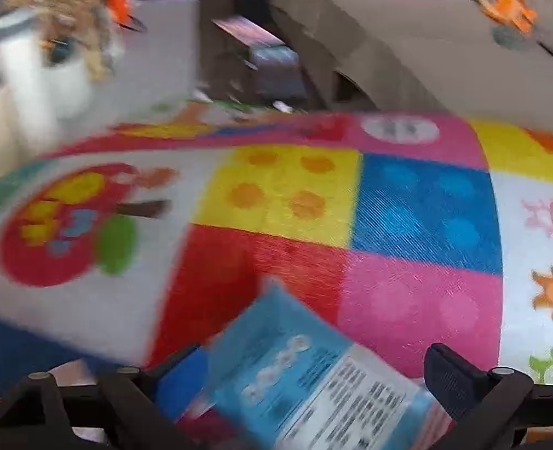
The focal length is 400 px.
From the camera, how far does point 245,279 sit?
22.0 centimetres

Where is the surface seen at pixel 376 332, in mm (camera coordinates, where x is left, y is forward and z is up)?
(-51, 199, -55)

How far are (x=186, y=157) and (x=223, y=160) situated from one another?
0.030 m

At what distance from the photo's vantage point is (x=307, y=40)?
124.5cm

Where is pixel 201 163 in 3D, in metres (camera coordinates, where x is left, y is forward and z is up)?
(0.052, 0.280, 0.043)

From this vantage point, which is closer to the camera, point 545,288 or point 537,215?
point 545,288

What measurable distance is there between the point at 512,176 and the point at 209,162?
218 mm

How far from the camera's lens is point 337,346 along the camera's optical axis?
0.529 feet

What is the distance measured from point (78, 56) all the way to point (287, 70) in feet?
2.172

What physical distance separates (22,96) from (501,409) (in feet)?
1.846

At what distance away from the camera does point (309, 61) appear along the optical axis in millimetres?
1186

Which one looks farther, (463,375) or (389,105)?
(389,105)

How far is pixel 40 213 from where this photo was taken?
263mm

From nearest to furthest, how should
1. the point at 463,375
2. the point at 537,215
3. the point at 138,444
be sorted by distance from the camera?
the point at 138,444, the point at 463,375, the point at 537,215

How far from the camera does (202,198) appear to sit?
10.08 inches

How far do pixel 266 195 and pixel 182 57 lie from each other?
1.978 feet

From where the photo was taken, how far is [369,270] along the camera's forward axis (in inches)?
8.64

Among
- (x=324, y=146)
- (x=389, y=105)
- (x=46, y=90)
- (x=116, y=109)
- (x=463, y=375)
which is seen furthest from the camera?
(x=389, y=105)

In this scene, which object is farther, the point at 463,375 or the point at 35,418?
the point at 463,375

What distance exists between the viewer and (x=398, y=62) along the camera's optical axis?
0.747 meters

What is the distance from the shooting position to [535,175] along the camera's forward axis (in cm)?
26.2

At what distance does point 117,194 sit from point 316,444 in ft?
0.676

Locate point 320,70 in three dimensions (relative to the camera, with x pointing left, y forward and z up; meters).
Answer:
(-0.117, 1.103, 0.439)
